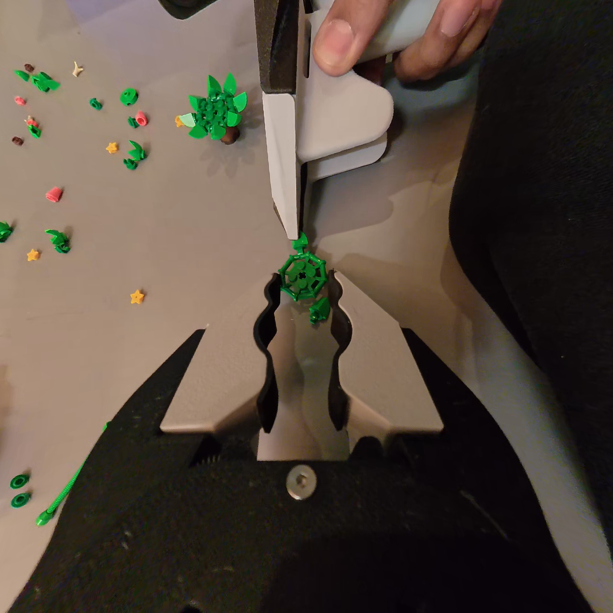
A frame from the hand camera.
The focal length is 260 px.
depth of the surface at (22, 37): 0.294m
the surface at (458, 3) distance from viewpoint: 0.110m
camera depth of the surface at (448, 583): 0.039m
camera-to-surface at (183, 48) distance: 0.229m
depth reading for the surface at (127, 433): 0.062m
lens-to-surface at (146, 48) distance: 0.240m
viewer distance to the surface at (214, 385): 0.074m
